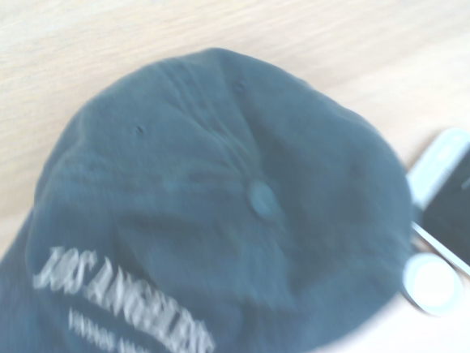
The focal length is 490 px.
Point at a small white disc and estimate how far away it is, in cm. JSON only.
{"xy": [432, 285], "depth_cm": 30.6}
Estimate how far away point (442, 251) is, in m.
0.308
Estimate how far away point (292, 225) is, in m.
0.246
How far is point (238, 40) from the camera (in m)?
0.329
